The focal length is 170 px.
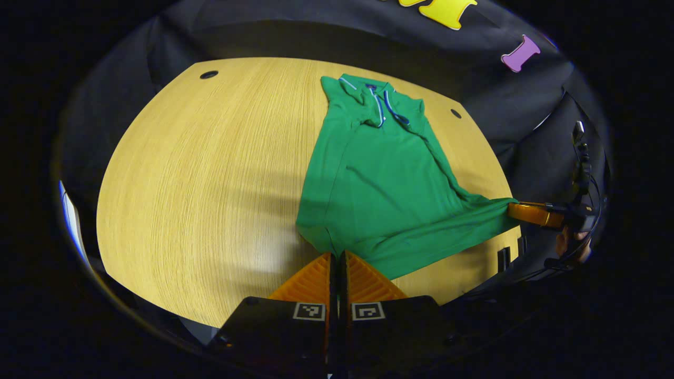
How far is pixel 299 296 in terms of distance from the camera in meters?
0.09

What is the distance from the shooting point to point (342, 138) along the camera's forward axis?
26.5 cm

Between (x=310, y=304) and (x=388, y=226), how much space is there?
0.585 feet

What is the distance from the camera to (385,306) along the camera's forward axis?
2.57 inches

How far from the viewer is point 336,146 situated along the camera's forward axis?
0.26 meters

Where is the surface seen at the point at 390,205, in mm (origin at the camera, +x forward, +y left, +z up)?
(238, -81, -22)

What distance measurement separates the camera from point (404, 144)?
29.6 cm

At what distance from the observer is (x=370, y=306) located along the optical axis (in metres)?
0.07

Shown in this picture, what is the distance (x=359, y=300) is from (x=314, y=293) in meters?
0.03

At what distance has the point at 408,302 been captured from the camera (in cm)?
6.4

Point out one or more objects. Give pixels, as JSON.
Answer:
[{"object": "green polo shirt", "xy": [384, 184]}, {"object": "wooden table", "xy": [200, 179]}]

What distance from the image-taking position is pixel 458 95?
413 mm

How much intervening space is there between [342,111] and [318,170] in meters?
0.14

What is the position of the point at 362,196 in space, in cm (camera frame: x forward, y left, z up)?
(23.7, -3.7, -0.8)
